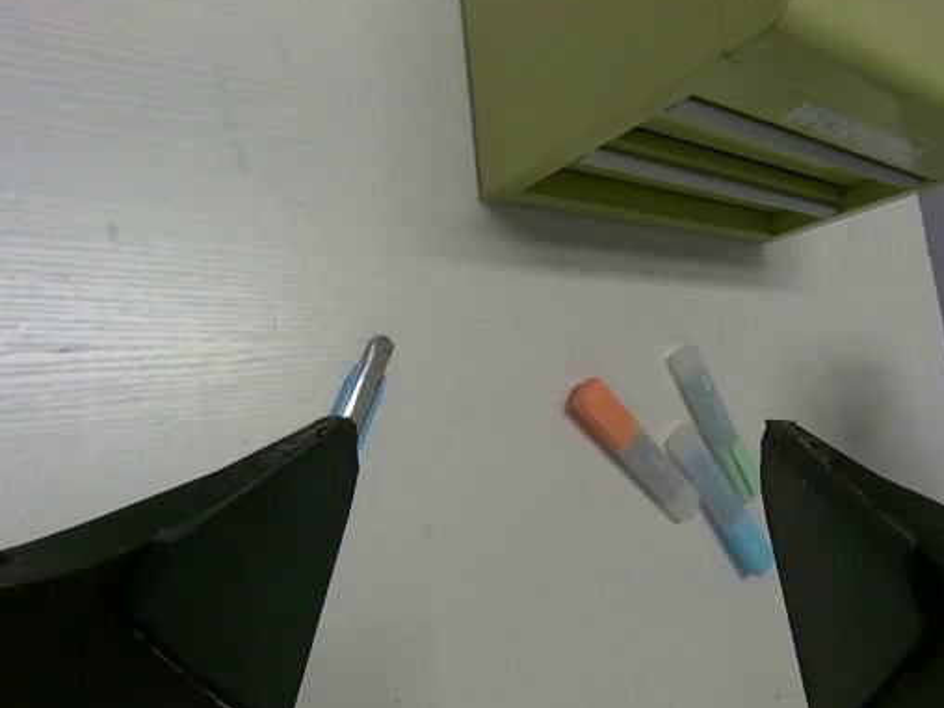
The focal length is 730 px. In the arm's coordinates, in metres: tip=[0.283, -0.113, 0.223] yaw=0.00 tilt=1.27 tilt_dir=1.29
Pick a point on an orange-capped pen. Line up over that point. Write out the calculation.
Orange-capped pen: pixel (608, 420)
Going straight down, the gripper lands at: (237, 496)
Offset right in the picture ≈ 0.195 m
Offset up in the picture ≈ 0.054 m
Picture right, in the arm's axes = (cos(yaw), sin(yaw)) = (cos(0.00), sin(0.00)) = (1.000, 0.000)
Picture up, in the arm's axes = (-sin(yaw), cos(yaw)) = (0.000, 1.000)
Move = offset right · picture right + offset up · picture up = 0.195 · (1.000, 0.000) + 0.054 · (0.000, 1.000) = (0.195, 0.054) m
Target = tip + move = (0.283, -0.113) + (0.195, 0.054) = (0.478, -0.059) m
Length of the move = √(0.195² + 0.054²) = 0.202 m
Lined up before the move (within 0.02 m)? 0.202 ≥ 0.02, so no
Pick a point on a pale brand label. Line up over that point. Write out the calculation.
Pale brand label: pixel (894, 149)
Going straight down, the gripper lands at: (237, 496)
Offset right in the picture ≈ 0.277 m
Offset up in the picture ≈ 0.198 m
Picture right, in the arm's axes = (cos(yaw), sin(yaw)) = (cos(0.00), sin(0.00)) = (1.000, 0.000)
Picture up, in the arm's axes = (-sin(yaw), cos(yaw)) = (0.000, 1.000)
Move = offset right · picture right + offset up · picture up = 0.277 · (1.000, 0.000) + 0.198 · (0.000, 1.000) = (0.277, 0.198) m
Target = tip + move = (0.283, -0.113) + (0.277, 0.198) = (0.560, 0.085) m
Length of the move = √(0.277² + 0.198²) = 0.340 m
Lined up before the move (within 0.02 m)? 0.340 ≥ 0.02, so no
